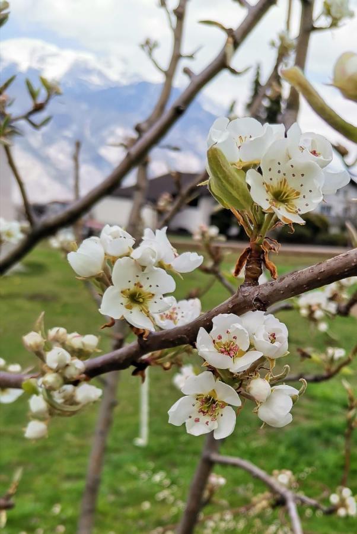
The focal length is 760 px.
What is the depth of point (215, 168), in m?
0.378
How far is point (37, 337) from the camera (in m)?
0.391
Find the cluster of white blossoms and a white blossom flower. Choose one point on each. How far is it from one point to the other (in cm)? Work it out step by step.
Cluster of white blossoms: at (277, 167), depth ≈ 38.0 cm
White blossom flower: at (286, 184), depth ≈ 38.1 cm
Gap across the image ≈ 1.0 cm
Depth gap = 38.1 - 38.0 = 0.1 cm
Straight-line distance = sqrt(gap across the image^2 + depth gap^2) = sqrt(1.0^2 + 0.1^2) = 1.0 cm
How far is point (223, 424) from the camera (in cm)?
38.1
